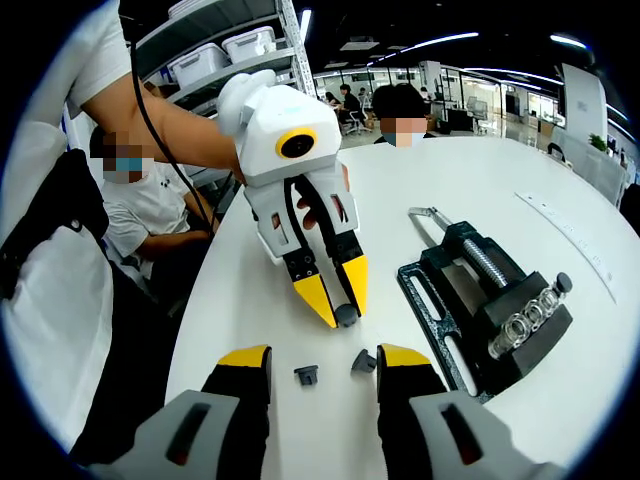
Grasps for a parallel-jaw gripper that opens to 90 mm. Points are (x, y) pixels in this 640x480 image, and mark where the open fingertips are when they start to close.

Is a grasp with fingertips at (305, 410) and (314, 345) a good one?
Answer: Yes

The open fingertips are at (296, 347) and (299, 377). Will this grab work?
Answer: No

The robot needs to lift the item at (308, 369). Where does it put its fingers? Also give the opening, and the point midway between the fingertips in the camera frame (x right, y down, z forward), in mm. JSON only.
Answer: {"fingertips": [[292, 392], [328, 358]], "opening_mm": 40, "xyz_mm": [-10, 98, 140]}

